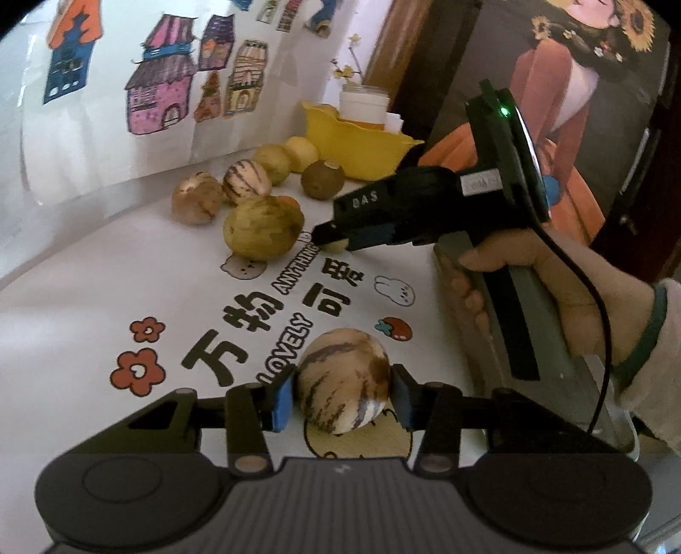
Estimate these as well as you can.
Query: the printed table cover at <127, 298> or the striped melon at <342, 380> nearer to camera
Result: The striped melon
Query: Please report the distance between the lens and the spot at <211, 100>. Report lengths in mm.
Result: 265 millimetres
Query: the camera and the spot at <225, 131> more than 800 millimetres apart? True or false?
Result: False
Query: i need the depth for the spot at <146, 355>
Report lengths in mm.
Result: 147 millimetres
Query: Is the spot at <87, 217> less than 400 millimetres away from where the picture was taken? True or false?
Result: True
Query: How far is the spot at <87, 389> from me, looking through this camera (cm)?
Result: 11.5 centimetres
